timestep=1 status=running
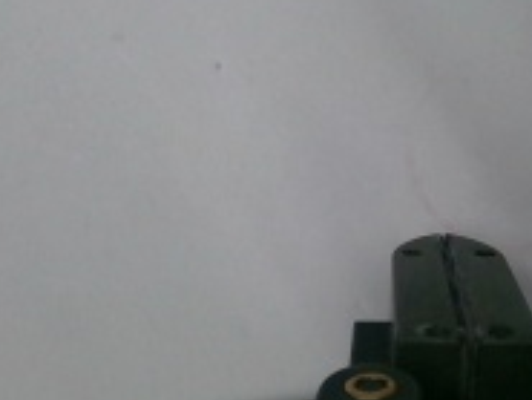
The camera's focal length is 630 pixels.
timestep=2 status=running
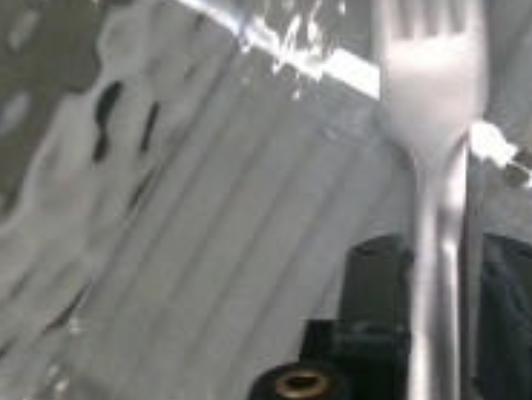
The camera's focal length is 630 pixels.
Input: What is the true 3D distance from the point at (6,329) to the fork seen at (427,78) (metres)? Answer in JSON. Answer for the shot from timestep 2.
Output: {"value_m": 0.115}
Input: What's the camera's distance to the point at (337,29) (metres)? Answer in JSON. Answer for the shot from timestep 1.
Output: {"value_m": 0.127}
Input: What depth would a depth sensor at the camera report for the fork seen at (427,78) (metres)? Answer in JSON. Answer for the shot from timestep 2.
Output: {"value_m": 0.135}
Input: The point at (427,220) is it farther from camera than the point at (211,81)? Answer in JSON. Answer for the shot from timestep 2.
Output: {"value": false}
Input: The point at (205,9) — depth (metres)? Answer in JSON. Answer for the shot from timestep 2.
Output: {"value_m": 0.159}
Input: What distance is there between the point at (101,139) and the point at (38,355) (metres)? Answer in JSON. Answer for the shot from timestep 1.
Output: {"value_m": 0.043}
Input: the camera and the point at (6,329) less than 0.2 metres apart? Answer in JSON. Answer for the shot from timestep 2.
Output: {"value": true}
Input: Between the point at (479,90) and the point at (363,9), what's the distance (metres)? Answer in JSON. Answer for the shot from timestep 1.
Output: {"value_m": 0.029}
